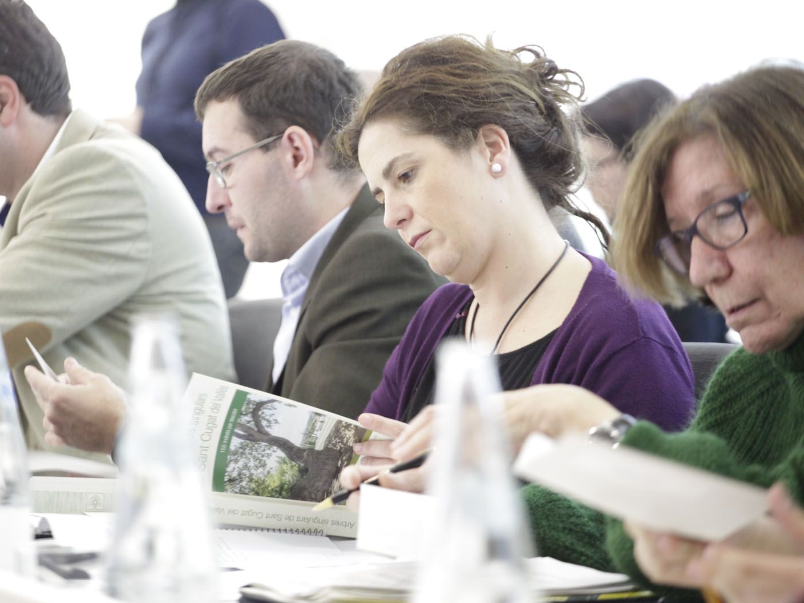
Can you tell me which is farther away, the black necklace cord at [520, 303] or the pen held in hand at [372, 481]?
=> the black necklace cord
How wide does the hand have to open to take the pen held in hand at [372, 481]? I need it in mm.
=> approximately 9 millimeters
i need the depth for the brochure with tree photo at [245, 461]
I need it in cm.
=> approximately 188.6 centimeters
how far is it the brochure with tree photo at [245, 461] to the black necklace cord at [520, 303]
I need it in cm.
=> approximately 45.4 centimeters
